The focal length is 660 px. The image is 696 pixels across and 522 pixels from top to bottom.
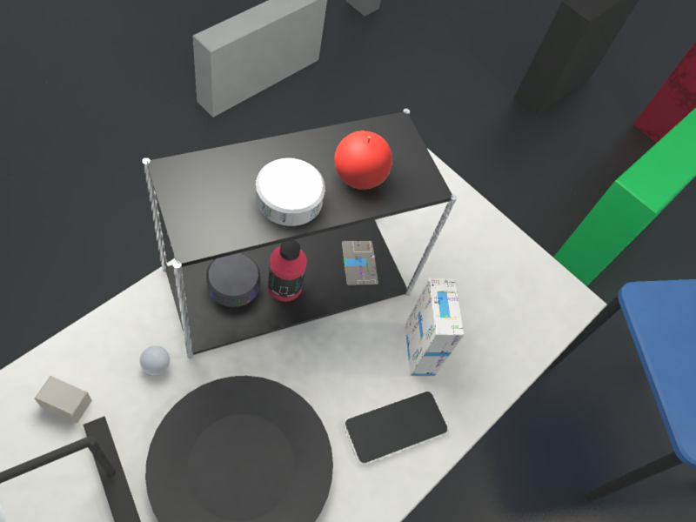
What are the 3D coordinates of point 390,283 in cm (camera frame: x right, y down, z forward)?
(7.1, 3.7, 110.5)

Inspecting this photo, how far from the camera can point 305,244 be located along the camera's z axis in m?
1.120

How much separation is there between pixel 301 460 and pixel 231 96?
1.588 m

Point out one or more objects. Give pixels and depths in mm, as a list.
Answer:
- can [290,191]: 797 mm
- ball [154,360]: 942 mm
- phone [395,427]: 978 mm
- plate [239,456]: 927 mm

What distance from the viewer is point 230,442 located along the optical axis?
0.935 metres

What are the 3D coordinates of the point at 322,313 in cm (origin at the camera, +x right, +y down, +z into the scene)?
(-4.1, 8.5, 105.7)

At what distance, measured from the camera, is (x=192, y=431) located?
0.932 meters

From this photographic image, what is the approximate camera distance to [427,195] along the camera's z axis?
87.2 centimetres

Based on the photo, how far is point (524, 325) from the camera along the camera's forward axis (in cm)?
111.2

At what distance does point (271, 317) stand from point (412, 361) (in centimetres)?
23.4

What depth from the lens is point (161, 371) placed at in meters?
0.955

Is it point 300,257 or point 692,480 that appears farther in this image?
point 692,480

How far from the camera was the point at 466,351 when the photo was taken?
107.1 cm

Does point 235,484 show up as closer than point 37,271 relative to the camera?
Yes

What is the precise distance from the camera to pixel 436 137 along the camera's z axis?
2.358m

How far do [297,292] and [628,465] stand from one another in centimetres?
127.1

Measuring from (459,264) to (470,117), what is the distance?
1.410 metres

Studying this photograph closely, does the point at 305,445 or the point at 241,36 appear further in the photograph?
the point at 241,36
